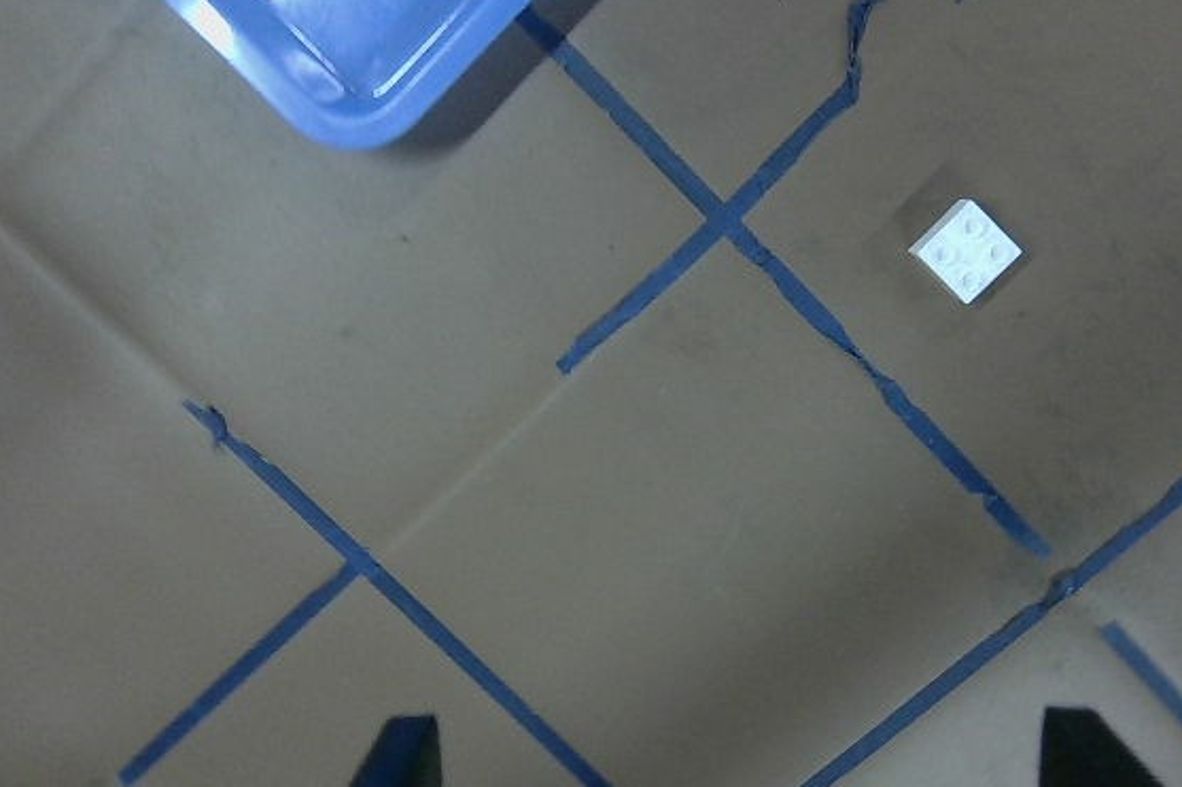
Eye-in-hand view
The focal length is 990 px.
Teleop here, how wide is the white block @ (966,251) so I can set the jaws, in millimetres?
roughly 34mm
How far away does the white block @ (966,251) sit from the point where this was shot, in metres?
Roughly 0.418m.
